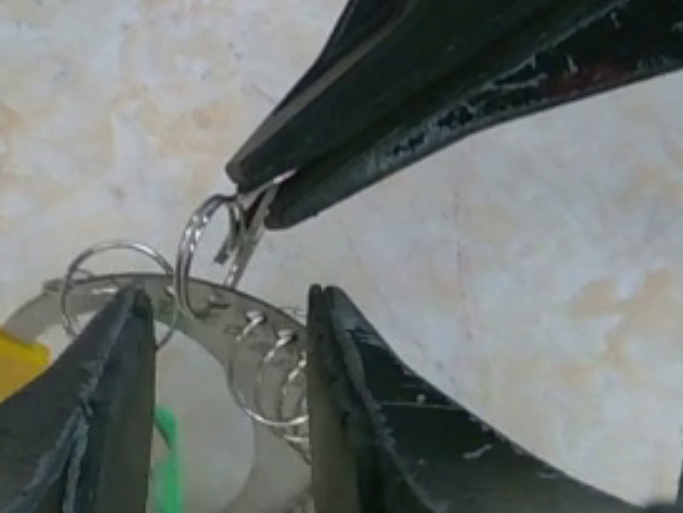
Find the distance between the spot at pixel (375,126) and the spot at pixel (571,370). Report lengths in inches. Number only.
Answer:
8.6
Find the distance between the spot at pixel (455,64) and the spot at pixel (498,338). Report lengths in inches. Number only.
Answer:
8.6
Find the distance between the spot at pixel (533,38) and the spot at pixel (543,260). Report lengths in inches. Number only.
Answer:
9.7
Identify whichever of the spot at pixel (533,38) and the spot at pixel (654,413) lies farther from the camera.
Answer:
spot at pixel (654,413)
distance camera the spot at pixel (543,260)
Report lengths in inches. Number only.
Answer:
15.2
